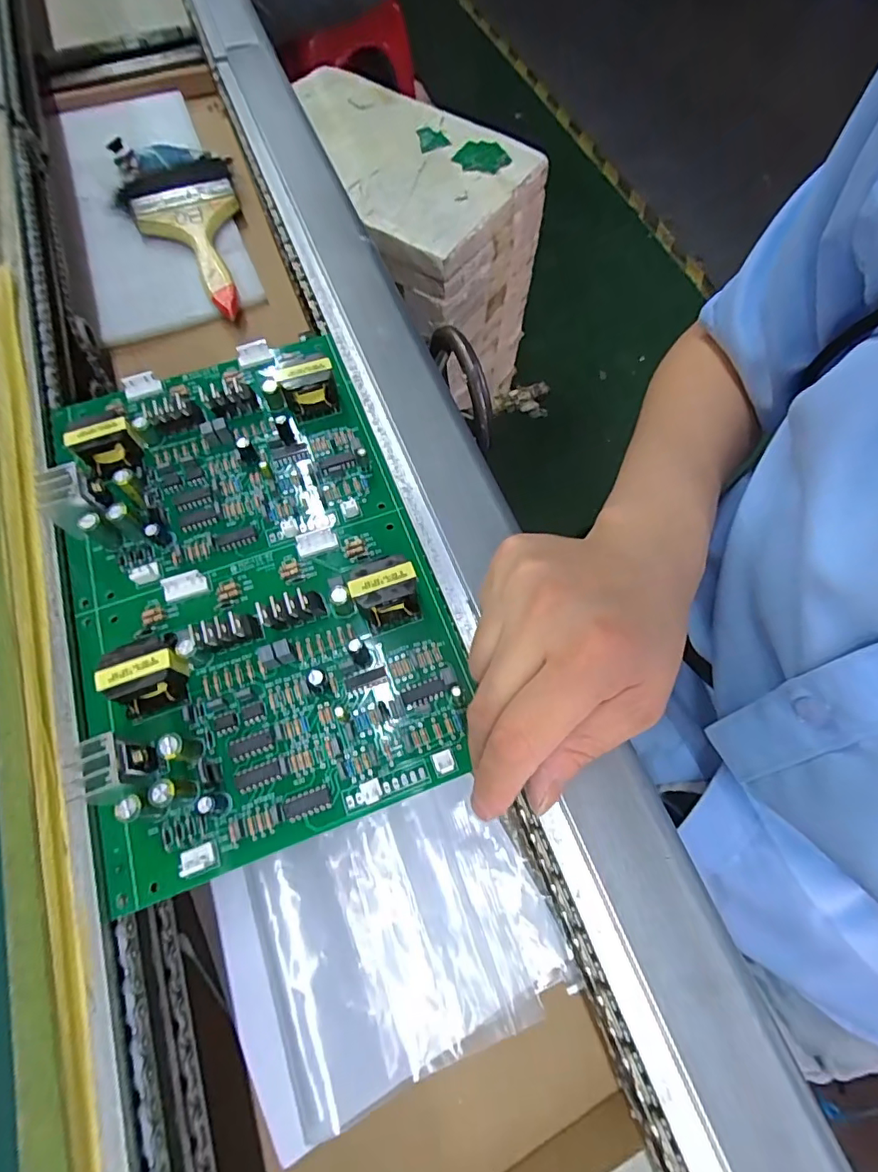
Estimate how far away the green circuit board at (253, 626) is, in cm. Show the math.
Opposite edges: (127, 384), (311, 837)
True span across the view: about 23.3 cm
Span in the image = sqrt((311 - 127)^2 + (837 - 384)^2) = 489 px
Focal length: about 520 px
Depth = focal length * true span / span in the image = 520 * 23.3 / 489 = 24.8 cm
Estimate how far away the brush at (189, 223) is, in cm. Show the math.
Opposite edges: (118, 189), (241, 315)
True span across the view: about 15.8 cm
Span in the image = sqrt((241 - 118)^2 + (315 - 189)^2) = 176 px
Depth = focal length * true span / span in the image = 520 * 15.8 / 176 = 46.7 cm
